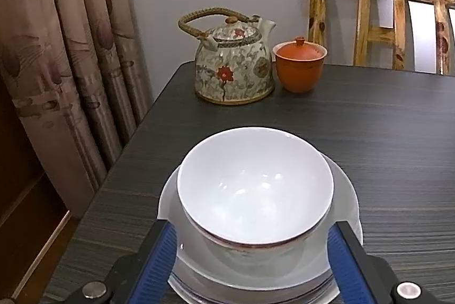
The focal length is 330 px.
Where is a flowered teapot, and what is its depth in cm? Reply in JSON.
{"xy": [233, 64], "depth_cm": 47.7}
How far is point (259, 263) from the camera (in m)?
0.209
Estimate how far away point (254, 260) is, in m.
0.206
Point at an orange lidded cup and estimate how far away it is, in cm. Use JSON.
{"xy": [299, 67], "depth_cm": 49.0}
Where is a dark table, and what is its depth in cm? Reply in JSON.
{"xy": [441, 174], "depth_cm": 36.3}
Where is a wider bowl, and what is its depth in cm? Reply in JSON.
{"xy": [203, 262], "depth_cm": 21.9}
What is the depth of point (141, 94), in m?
0.962
